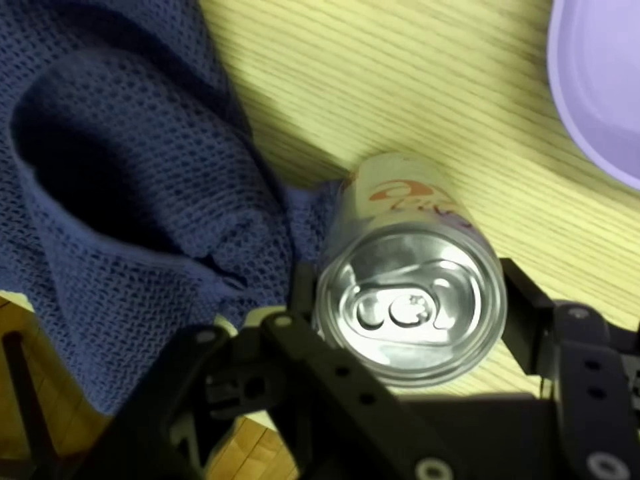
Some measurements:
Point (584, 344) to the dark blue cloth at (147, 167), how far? 172 millimetres
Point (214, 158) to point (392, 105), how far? 83 millimetres
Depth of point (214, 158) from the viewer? 204 millimetres
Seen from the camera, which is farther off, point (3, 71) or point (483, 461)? point (3, 71)
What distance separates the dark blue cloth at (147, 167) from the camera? 206 millimetres
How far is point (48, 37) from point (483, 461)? 213 millimetres
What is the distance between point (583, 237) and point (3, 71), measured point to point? 262 millimetres
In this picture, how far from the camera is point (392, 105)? 221 millimetres
